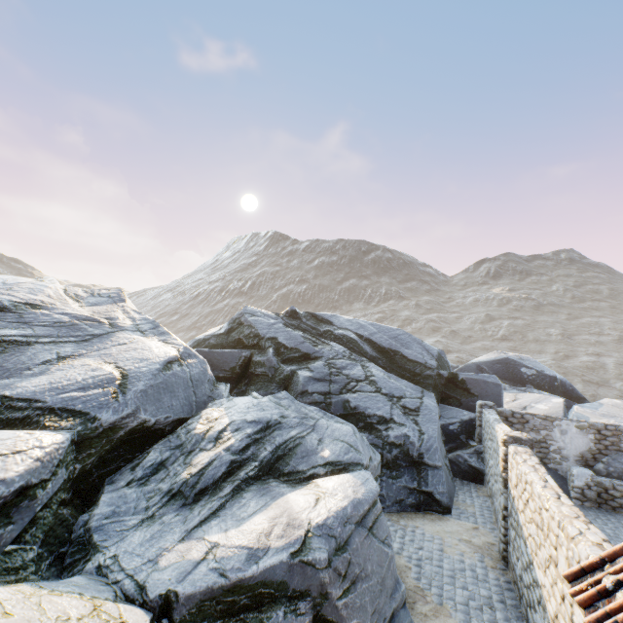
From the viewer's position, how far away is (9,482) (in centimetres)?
440

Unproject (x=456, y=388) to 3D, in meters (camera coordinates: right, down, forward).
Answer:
(7.53, 4.03, 16.22)

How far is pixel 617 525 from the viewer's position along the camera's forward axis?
1034 centimetres

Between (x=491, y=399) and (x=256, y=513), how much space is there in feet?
47.2

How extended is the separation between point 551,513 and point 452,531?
5.44 m

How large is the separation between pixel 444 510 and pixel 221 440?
25.7 ft

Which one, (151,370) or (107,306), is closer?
(151,370)

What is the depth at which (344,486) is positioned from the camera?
6.71m

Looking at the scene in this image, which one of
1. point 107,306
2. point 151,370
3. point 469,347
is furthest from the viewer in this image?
point 469,347

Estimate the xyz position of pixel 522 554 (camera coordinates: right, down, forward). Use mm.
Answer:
(4472, 5153, 6609)

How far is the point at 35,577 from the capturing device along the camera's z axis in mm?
4770

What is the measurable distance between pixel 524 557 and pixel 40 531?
9.13 metres

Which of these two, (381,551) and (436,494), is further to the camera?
(436,494)

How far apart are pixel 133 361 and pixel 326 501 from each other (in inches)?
259

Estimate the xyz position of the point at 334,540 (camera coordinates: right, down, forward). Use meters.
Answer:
(0.39, 3.96, 5.38)

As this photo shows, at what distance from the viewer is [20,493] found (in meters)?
4.57

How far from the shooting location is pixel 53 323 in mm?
9820

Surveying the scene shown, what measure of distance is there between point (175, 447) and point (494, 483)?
10.3 m

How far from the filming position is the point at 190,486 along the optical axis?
21.8ft

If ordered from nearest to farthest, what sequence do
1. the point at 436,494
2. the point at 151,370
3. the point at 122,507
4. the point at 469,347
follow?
the point at 122,507 < the point at 151,370 < the point at 436,494 < the point at 469,347

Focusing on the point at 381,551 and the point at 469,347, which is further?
the point at 469,347

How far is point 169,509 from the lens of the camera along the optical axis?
629 cm

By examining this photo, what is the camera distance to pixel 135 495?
6605 mm
